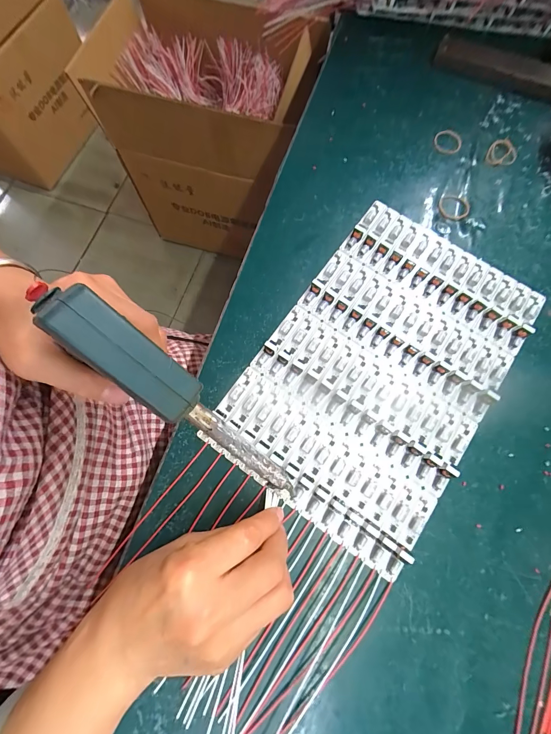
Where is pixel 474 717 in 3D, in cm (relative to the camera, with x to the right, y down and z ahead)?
(14.0, 24.6, 22.0)

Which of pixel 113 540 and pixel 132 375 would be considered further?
pixel 113 540

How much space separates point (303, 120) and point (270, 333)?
0.880 feet

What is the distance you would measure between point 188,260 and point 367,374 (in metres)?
1.029

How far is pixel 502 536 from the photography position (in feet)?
0.821

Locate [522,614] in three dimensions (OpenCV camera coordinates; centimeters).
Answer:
(18.6, 18.7, 23.7)

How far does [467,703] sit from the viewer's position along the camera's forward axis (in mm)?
221

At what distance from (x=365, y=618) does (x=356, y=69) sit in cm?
58.6

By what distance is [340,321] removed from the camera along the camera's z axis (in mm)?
293

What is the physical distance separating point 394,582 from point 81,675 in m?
0.211

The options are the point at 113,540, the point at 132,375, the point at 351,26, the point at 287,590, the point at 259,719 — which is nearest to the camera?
the point at 132,375

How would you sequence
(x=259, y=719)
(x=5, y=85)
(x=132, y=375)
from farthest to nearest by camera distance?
1. (x=5, y=85)
2. (x=259, y=719)
3. (x=132, y=375)

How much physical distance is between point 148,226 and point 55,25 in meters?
0.670

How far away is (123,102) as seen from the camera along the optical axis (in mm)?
711

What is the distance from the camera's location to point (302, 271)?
12.17 inches

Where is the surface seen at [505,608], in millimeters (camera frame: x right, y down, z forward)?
(174, 183, 237)

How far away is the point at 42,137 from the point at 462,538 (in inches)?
64.33

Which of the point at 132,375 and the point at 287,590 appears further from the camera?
the point at 287,590

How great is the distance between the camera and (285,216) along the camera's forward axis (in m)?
0.323

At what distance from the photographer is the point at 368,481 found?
0.848ft

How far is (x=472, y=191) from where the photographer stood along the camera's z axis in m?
0.333

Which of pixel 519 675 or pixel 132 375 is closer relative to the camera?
pixel 132 375

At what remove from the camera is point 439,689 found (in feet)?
0.733
